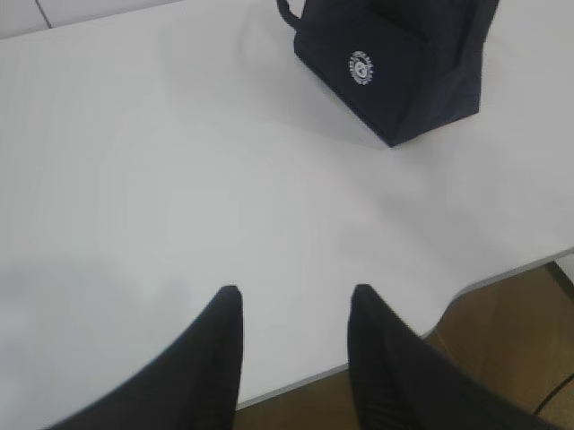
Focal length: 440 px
Lining the jaws up with the white round logo requires a translation of 69 mm to the right and 43 mm up.
The side-to-side move that centers the gripper on the bag at 401,60 is 99 mm to the right.
The gripper's remaining advance to be level with the white round logo is 366 mm.
The distance from the camera to the bag at 401,60 is 399 mm.
